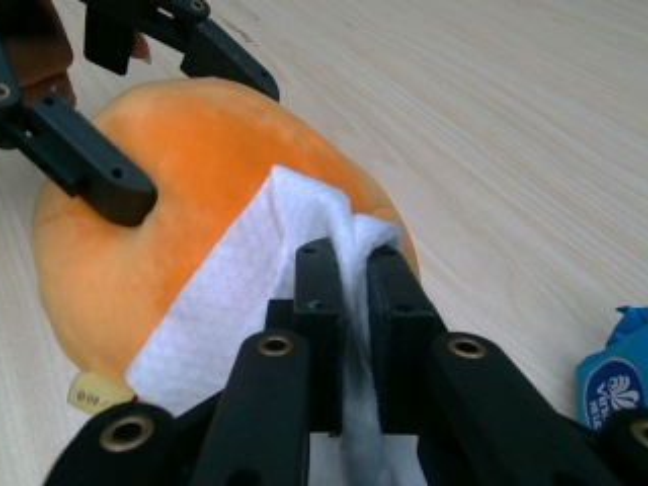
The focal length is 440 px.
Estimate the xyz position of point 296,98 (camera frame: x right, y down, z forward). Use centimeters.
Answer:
(-2.0, -10.1, 30.7)

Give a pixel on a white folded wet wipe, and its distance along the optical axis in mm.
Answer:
[248, 274], 103 mm

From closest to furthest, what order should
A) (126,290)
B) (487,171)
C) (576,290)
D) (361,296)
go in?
(361,296) < (126,290) < (576,290) < (487,171)

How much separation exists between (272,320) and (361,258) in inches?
1.09

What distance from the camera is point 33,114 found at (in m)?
0.115

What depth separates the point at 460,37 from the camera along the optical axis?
361 mm

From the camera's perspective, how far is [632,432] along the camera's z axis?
54 millimetres

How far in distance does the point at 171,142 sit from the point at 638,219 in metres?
0.244

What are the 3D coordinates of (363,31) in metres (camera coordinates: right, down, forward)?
(0.032, -0.175, 0.365)

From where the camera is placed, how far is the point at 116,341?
0.347ft

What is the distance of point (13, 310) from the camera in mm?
201

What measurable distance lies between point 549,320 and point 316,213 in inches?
5.91

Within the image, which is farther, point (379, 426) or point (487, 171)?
point (487, 171)

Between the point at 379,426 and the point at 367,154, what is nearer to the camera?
the point at 379,426

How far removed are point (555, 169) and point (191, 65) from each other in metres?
0.214

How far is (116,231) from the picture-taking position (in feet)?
0.414

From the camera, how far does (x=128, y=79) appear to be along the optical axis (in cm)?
32.0

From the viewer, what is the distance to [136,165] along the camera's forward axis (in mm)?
121
